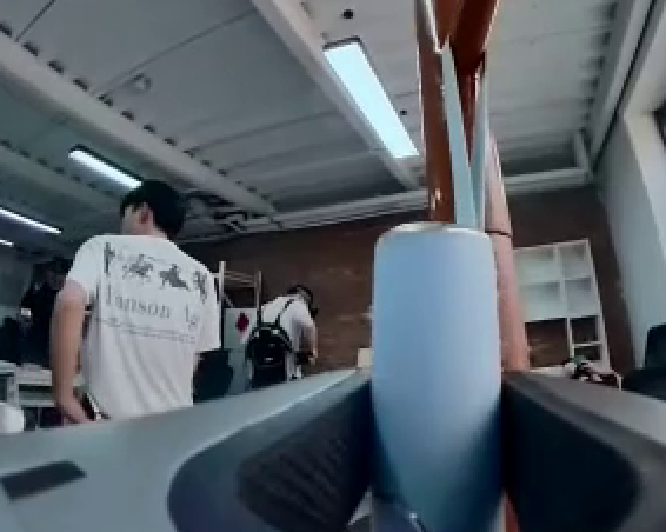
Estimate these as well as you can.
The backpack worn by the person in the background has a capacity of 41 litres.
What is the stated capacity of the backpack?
41 litres

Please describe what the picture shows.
A pale blue cylindrical object stands between the dark pads of a gripper, while two people in white shirts are visible in a room with ceiling lights and shelving behind it.

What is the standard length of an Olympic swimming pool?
50 metres

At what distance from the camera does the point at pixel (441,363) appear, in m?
0.08 m

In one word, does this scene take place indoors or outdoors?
Indoors

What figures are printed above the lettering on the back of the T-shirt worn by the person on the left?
Figures with horses

